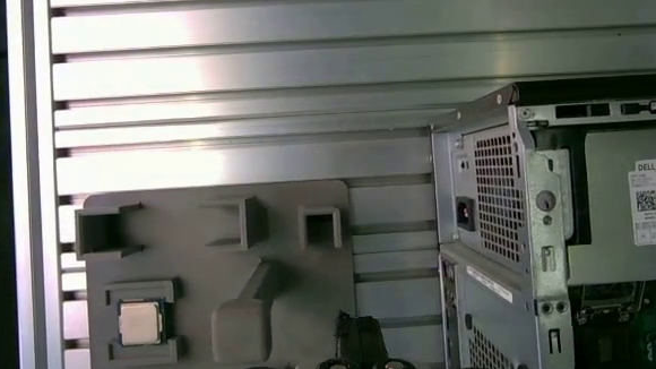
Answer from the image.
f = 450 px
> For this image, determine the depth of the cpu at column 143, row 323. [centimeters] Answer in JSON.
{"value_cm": 35}
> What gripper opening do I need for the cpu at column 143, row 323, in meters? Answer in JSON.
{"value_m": 0.03}
